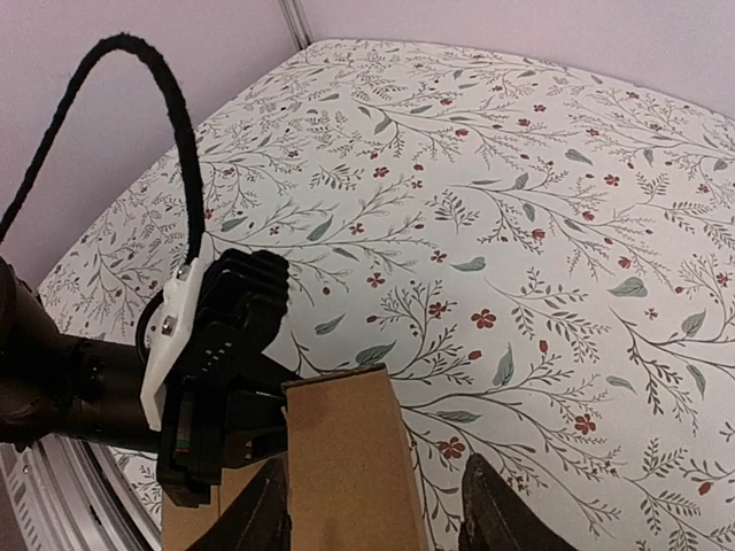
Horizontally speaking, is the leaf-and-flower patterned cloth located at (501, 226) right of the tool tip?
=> yep
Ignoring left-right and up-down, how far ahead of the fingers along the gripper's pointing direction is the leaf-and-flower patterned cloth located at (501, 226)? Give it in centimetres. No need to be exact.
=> 24 cm
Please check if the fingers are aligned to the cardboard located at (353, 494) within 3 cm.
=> nope
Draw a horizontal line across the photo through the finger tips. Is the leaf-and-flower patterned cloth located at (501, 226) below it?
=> nope
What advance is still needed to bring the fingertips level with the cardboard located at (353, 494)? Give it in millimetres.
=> 25 mm
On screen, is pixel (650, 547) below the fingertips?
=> yep
